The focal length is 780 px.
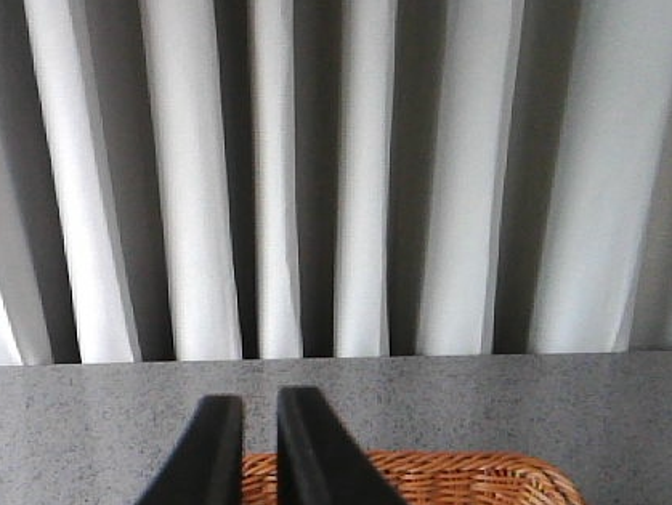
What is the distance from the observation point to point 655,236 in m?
0.717

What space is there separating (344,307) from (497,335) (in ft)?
0.513

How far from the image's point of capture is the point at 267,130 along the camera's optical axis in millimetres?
632

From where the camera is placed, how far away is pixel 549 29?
629mm

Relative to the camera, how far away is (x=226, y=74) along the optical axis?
2.081 feet

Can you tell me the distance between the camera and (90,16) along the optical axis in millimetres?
600

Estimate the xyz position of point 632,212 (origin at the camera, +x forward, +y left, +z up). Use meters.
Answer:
(0.663, -0.240, 0.033)

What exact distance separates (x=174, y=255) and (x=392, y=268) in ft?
0.648

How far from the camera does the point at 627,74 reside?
614 millimetres

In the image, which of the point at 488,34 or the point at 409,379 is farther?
the point at 409,379

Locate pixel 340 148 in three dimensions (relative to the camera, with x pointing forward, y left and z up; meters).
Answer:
(0.648, -0.004, 0.086)

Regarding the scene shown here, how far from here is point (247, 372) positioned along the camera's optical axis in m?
0.711

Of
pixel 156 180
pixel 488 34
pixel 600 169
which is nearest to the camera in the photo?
pixel 488 34

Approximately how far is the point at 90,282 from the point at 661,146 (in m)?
0.487

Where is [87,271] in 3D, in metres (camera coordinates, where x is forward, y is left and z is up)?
(0.680, 0.219, -0.017)

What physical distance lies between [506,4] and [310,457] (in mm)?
547

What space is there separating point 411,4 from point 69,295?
0.405 m

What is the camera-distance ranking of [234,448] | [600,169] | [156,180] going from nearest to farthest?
[234,448]
[600,169]
[156,180]

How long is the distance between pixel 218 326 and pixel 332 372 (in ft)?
0.367

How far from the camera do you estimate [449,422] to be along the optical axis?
25.69 inches

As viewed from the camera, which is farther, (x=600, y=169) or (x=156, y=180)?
(x=156, y=180)

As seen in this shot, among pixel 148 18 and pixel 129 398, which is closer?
pixel 148 18

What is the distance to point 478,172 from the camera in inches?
25.52
